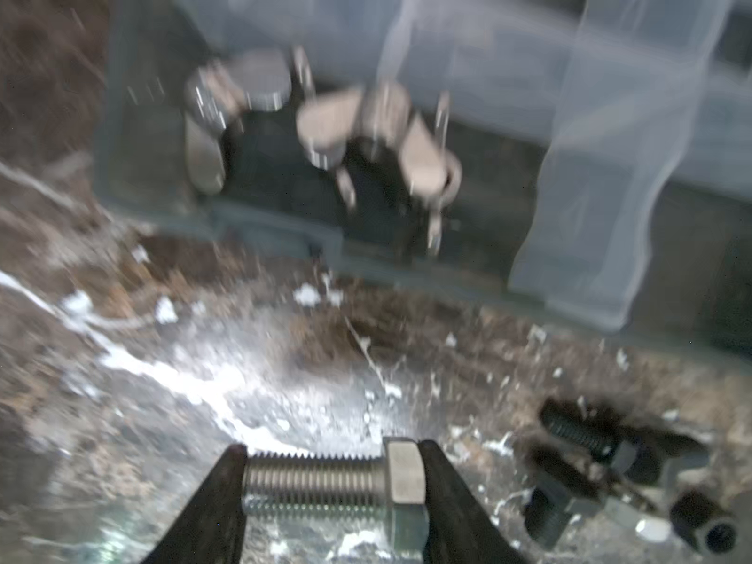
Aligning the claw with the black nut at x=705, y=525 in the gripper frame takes 16.7 cm to the right and 6.8 cm down.
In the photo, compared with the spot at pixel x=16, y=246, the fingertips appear lower.
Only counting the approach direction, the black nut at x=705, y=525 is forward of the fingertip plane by 2.0 cm.
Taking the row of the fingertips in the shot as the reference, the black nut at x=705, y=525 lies below it.
